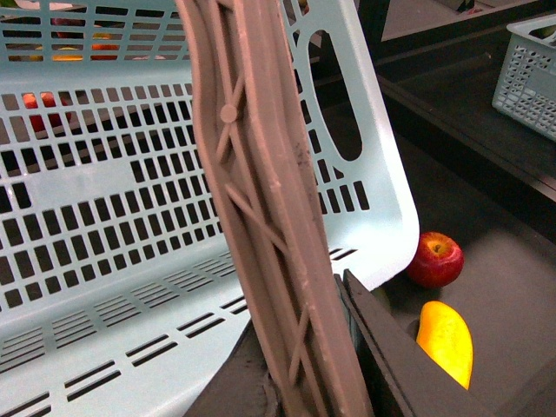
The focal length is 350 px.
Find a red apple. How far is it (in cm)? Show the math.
Location: (437, 264)
Endpoints: (426, 287), (447, 236)
Size in pixels = √((447 - 426)² + (287 - 236)²) = 55 px
Real size ≈ 7.9 cm
Depth = focal length · real size / size in pixels = 350 · 7.9 / 55 = 50.3 cm
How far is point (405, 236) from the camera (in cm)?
26.9
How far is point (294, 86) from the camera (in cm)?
7.7
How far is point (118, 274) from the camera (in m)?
0.320
